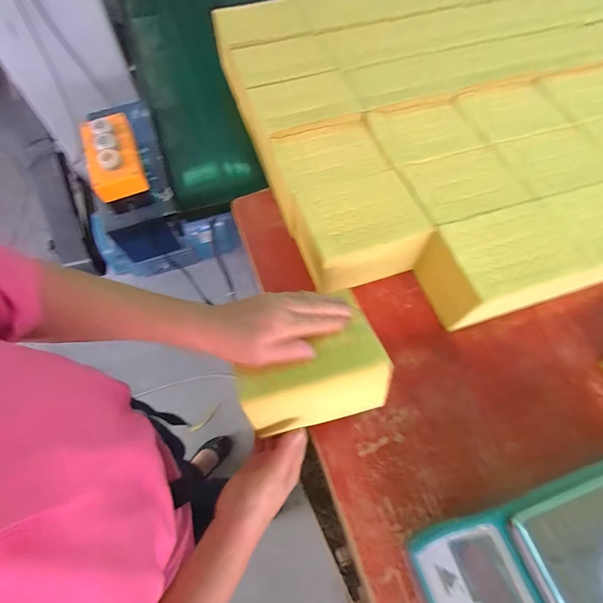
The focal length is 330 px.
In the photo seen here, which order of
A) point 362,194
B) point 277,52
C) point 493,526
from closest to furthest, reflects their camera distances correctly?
point 493,526, point 362,194, point 277,52

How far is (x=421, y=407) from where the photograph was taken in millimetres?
459

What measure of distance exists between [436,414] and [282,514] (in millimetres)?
983

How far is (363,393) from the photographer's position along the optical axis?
0.389 m

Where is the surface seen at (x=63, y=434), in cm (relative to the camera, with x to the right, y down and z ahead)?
(-15.4, 8.6, 20.7)

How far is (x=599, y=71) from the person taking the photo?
2.007ft

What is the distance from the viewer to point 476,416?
0.453m

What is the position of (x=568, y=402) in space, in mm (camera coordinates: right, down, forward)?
(368, 140, 478)

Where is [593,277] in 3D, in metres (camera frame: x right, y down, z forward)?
(0.474, -0.039, 0.570)

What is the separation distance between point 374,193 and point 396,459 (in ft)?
1.195

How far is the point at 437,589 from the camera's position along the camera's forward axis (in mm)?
344

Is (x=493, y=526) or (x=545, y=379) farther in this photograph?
(x=545, y=379)

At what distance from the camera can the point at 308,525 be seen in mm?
1159

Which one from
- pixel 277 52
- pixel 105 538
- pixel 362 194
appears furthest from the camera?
pixel 277 52

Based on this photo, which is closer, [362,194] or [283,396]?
[283,396]

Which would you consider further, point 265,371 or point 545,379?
point 545,379

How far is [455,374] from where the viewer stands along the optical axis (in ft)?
1.557

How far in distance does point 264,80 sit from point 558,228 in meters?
0.502

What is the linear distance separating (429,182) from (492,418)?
0.343m

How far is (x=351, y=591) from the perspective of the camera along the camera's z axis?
772 mm

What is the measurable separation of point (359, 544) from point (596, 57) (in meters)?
0.871

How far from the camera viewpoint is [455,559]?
1.125 feet
